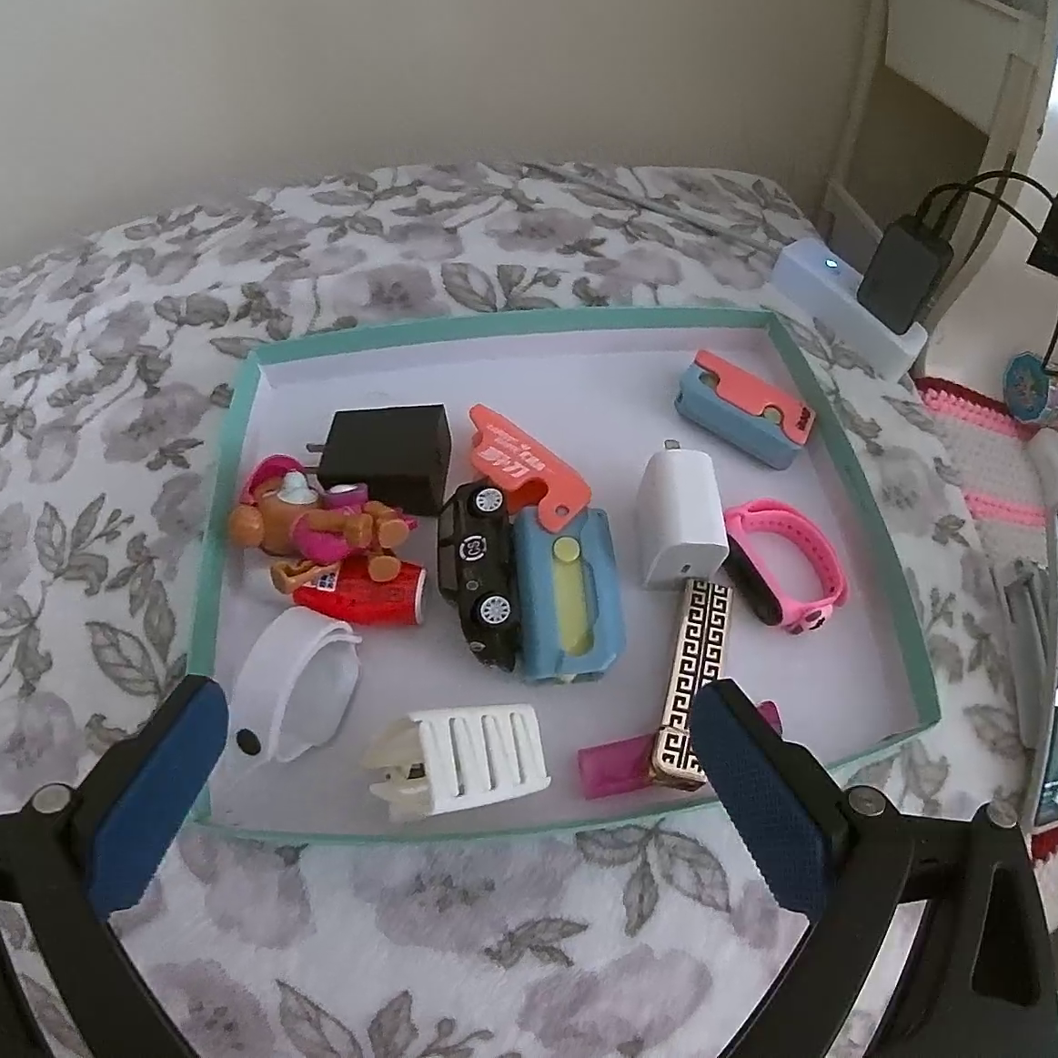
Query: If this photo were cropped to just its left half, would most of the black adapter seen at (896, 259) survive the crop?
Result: no
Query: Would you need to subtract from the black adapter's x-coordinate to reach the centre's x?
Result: yes
